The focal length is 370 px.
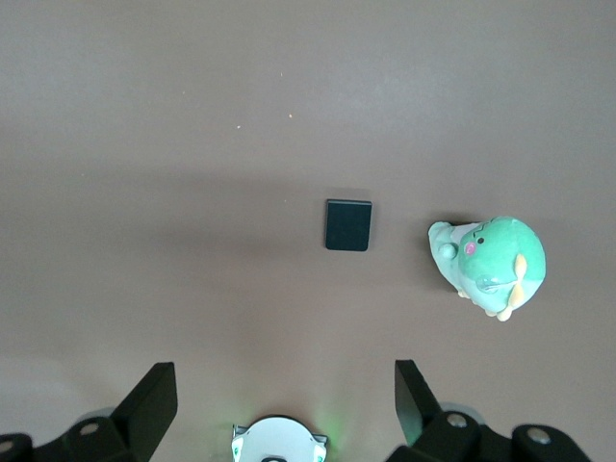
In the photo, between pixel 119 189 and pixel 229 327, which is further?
pixel 229 327

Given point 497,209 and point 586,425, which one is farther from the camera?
point 586,425

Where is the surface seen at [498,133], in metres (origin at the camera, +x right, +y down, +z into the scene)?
(0.291, -0.154, 0.574)

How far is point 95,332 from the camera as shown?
699mm

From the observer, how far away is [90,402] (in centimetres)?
74.4

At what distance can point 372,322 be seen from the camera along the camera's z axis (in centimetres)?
67.0

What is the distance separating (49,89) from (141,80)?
0.493ft

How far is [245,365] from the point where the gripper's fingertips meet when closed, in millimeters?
585

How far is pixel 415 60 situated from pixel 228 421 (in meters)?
0.736

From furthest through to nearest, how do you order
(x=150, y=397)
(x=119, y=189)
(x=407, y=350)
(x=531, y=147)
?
(x=407, y=350) > (x=119, y=189) > (x=531, y=147) > (x=150, y=397)

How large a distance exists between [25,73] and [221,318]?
50.4 cm

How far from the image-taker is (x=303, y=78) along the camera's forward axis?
1.849ft

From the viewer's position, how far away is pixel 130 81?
1.882ft

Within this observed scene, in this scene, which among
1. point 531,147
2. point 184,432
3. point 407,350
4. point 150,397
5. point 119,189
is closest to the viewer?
point 150,397

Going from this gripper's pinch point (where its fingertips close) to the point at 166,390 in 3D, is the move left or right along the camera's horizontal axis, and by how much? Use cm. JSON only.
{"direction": "left", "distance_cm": 4.4}

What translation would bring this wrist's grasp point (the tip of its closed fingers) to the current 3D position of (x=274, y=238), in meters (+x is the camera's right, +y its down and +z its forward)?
(-0.050, -0.050, 0.471)

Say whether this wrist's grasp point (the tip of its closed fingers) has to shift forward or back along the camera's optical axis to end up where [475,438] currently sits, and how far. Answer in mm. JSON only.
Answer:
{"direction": "back", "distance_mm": 66}

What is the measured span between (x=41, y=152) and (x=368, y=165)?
1.756ft

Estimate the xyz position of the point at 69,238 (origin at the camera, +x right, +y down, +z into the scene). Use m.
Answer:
(-0.422, 0.010, 0.648)

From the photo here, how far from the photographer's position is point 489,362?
26.90 inches

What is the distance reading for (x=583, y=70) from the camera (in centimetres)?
54.5

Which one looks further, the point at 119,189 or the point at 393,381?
the point at 393,381

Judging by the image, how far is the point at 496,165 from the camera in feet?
1.925

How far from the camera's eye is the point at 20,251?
2.159 ft

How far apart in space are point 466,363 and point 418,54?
54.0 centimetres

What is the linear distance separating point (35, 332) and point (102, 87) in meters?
0.481

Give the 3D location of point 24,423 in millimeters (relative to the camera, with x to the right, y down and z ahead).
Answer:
(-590, 393, 764)
